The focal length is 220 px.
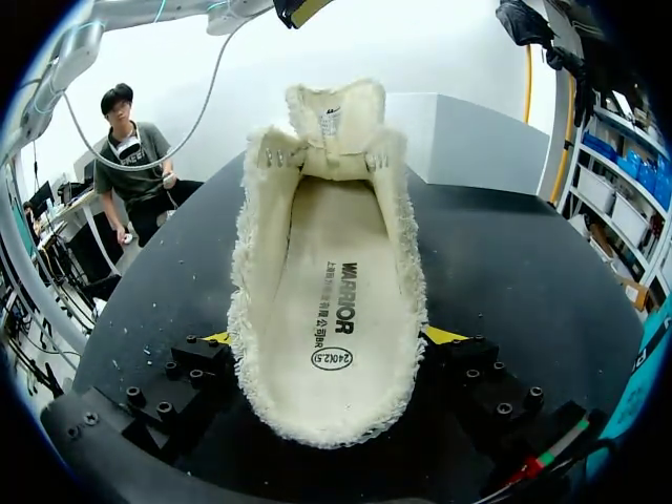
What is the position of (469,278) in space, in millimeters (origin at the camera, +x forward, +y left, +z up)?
(154, -106, -23)

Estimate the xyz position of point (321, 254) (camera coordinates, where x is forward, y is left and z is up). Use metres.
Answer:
(0.145, 0.010, -0.003)

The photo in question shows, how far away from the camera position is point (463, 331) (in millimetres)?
119

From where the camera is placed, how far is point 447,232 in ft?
0.676

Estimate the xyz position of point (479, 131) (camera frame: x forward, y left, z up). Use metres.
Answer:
(0.253, -0.219, 0.182)

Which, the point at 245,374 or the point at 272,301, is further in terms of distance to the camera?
the point at 272,301

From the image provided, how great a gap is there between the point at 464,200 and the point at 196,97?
1.687 m

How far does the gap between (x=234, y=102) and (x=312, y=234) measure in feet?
4.916

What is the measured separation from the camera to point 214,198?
283 mm

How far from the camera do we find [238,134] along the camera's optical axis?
1.247 meters

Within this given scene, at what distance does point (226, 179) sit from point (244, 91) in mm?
1214

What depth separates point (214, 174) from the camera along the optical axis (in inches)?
15.07

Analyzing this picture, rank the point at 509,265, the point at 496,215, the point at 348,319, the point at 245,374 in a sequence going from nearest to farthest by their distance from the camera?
the point at 245,374 < the point at 348,319 < the point at 509,265 < the point at 496,215

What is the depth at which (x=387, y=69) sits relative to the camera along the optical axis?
0.986 metres

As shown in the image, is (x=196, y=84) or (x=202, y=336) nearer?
(x=202, y=336)

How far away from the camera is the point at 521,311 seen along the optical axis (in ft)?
0.402

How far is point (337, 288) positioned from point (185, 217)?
0.243 metres

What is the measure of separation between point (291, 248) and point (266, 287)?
47 millimetres

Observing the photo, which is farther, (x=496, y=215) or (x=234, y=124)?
(x=234, y=124)

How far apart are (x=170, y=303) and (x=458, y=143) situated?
15.54 inches

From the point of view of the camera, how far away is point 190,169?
4.383ft

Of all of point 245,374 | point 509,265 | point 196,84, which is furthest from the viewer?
point 196,84

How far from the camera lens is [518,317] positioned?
0.119 meters
